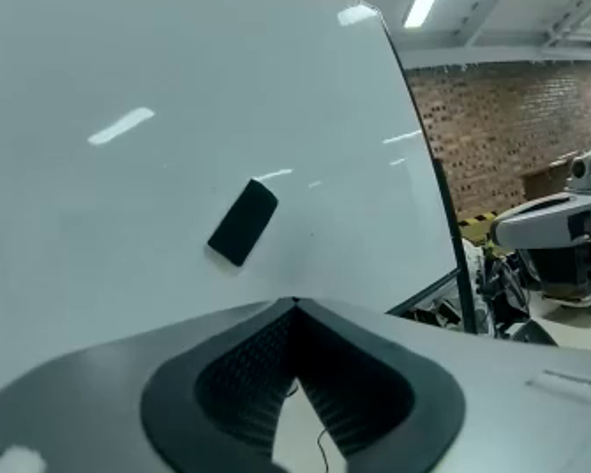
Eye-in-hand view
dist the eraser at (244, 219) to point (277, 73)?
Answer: 11.7 in
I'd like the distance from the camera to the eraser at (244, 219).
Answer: 14.8 in
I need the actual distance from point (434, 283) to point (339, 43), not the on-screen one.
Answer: 25.7 in
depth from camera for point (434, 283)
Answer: 24.1 in
